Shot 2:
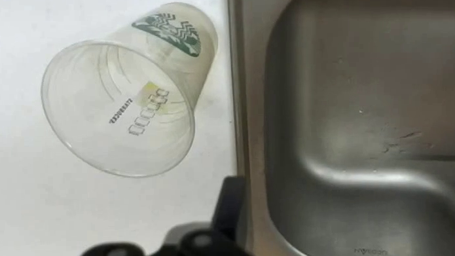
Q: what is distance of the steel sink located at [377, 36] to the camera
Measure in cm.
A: 58.6 cm
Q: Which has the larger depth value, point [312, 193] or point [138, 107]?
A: point [312, 193]
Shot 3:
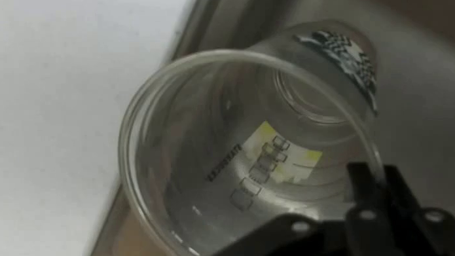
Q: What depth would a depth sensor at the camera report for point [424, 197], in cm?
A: 53.1 cm
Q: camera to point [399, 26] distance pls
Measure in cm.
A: 46.0 cm
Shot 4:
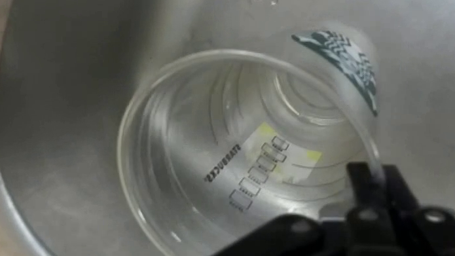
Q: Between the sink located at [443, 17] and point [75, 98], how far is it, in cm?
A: 26.9 cm
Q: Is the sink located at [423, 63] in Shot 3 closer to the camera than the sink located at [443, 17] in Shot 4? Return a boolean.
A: false
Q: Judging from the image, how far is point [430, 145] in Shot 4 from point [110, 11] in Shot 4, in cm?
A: 26.9 cm
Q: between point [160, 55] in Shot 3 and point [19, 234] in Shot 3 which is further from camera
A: point [19, 234] in Shot 3
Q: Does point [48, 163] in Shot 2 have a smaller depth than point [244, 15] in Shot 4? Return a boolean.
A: false
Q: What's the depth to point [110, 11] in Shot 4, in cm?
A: 34.9 cm
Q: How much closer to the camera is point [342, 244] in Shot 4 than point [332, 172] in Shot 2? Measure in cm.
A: 57.6 cm
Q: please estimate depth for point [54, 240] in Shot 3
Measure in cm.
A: 42.2 cm
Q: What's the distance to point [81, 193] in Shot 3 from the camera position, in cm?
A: 39.5 cm
